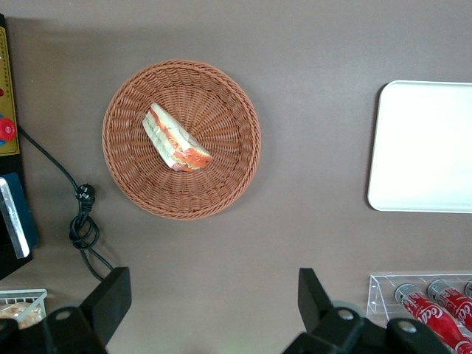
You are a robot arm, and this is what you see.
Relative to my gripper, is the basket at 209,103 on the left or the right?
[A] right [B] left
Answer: B
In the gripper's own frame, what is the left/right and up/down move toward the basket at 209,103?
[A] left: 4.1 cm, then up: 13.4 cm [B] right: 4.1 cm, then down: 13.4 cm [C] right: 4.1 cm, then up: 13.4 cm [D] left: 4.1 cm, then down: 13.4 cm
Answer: A
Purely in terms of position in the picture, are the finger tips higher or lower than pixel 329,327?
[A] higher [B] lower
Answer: A
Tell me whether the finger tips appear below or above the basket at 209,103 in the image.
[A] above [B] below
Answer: B
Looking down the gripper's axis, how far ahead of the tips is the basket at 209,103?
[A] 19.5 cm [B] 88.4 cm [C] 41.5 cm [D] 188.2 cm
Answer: C
